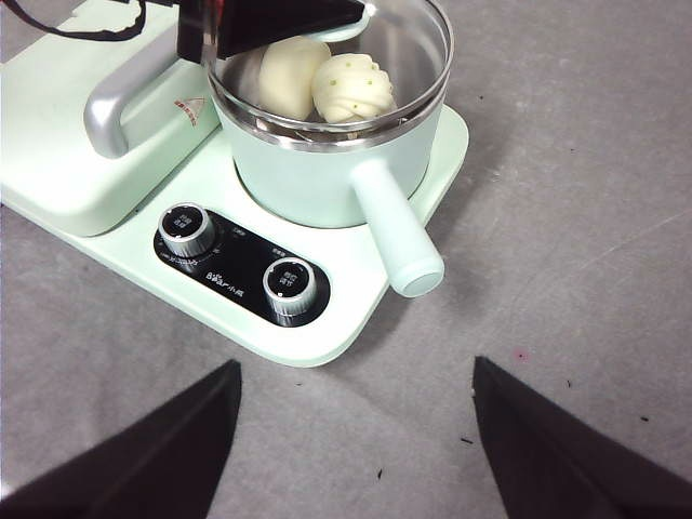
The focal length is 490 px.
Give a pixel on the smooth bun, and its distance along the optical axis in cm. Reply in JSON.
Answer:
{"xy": [285, 74], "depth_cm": 33.3}

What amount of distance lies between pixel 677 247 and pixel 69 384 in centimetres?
48.9

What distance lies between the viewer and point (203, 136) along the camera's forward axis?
1.262ft

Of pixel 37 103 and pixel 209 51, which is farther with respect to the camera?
pixel 37 103

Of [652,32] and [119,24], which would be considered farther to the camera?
[652,32]

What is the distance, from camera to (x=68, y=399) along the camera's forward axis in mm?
343

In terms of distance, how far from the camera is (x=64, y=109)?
36.1 centimetres

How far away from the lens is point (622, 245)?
0.41 meters

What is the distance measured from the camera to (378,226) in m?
0.28

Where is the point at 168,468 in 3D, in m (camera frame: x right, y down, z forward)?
(-0.032, 0.037, 0.085)

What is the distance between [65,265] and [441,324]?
1.003 feet

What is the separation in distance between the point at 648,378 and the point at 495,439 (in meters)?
0.32

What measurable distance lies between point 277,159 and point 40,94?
216mm

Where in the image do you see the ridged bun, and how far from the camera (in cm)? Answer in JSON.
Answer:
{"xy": [354, 89], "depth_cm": 32.1}

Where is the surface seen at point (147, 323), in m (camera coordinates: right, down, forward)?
(-0.157, 0.050, 0.372)

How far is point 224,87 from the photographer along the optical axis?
0.29 m

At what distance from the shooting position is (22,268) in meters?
0.40

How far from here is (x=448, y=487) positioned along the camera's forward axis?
0.32m

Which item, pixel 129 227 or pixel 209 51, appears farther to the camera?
pixel 129 227
